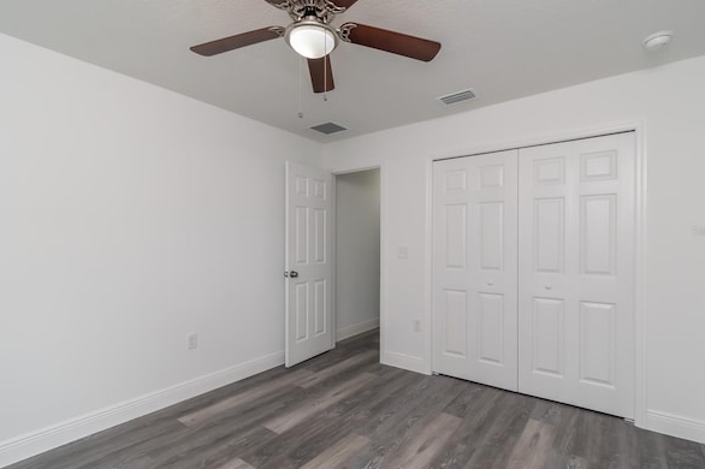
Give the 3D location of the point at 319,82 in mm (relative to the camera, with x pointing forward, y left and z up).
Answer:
(1973, 183, 836)

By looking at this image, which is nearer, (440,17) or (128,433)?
(440,17)

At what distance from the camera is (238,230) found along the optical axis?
345 cm

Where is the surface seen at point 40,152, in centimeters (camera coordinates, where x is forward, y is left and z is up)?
(225, 196, 52)

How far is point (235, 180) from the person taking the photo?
3.42 meters

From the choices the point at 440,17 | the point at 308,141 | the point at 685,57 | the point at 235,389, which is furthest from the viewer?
the point at 308,141

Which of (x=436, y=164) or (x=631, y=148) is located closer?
(x=631, y=148)

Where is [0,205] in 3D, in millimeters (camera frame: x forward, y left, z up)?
(2091, 2057, 172)

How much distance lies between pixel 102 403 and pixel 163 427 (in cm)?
44

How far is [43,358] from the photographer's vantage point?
2.24 metres

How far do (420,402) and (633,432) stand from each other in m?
1.43

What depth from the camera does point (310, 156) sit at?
4269mm

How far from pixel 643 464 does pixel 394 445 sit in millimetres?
1432

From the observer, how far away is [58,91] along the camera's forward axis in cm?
232

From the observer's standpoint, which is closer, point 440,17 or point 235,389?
point 440,17

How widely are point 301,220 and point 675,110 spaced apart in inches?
124

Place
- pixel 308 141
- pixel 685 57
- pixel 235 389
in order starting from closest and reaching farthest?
pixel 685 57
pixel 235 389
pixel 308 141

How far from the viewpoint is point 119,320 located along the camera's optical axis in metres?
2.60

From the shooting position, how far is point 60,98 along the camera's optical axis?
91.8 inches

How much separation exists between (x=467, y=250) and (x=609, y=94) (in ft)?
5.26

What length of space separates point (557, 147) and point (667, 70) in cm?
78

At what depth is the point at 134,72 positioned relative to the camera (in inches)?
101

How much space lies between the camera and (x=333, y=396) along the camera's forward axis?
3012mm
